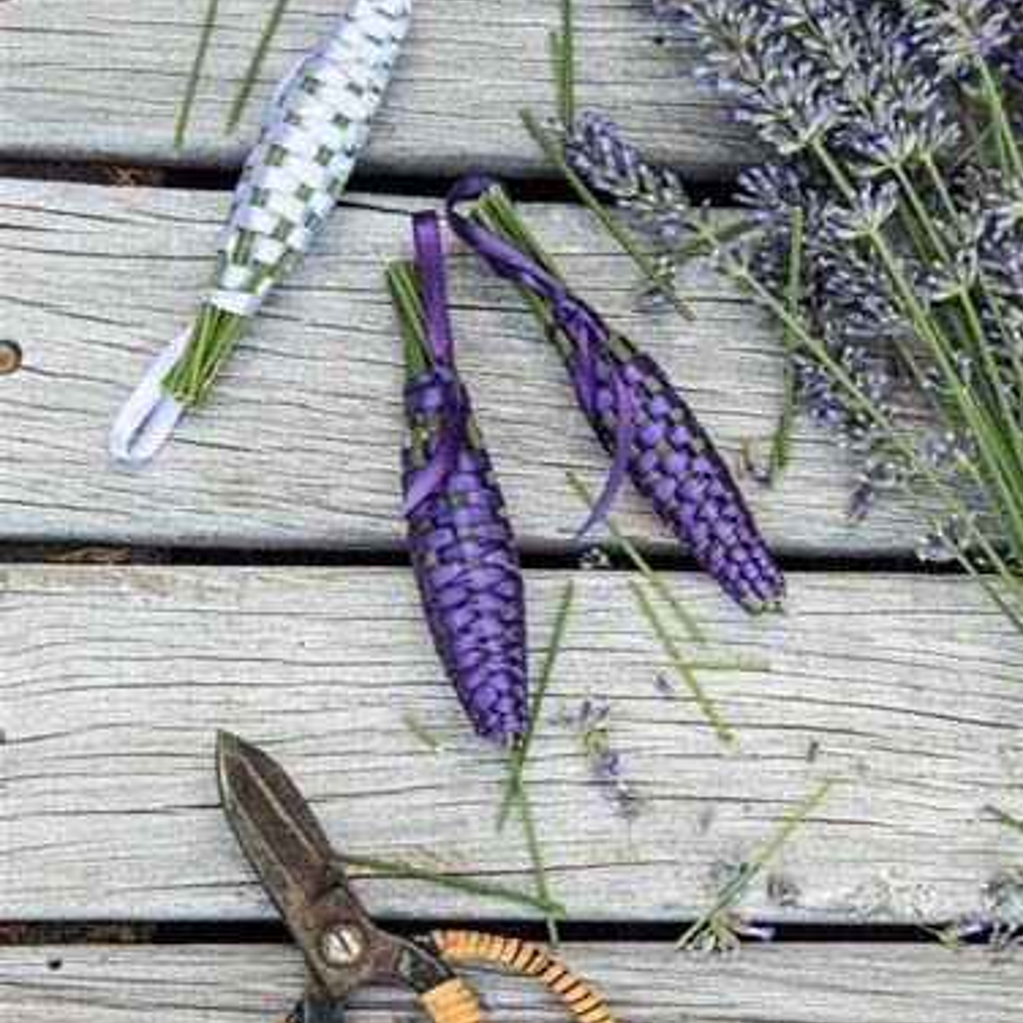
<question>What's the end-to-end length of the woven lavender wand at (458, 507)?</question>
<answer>14.3 cm</answer>
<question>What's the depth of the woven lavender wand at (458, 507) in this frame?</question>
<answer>81.7 cm</answer>
